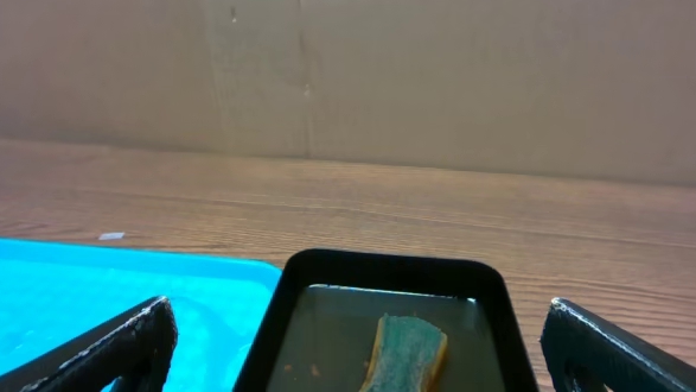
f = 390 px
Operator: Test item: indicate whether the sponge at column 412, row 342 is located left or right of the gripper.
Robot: right
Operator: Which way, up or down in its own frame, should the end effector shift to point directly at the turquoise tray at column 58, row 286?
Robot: down
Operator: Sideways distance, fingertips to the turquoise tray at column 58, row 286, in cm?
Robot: 28.9 cm to the left
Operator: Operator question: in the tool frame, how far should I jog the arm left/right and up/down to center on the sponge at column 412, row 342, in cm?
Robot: 3.8 cm to the right, 14.6 cm down
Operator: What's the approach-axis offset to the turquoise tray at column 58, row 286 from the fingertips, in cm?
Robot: roughly 21.6 cm
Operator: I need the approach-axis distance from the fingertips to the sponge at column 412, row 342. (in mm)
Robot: roughly 125 mm
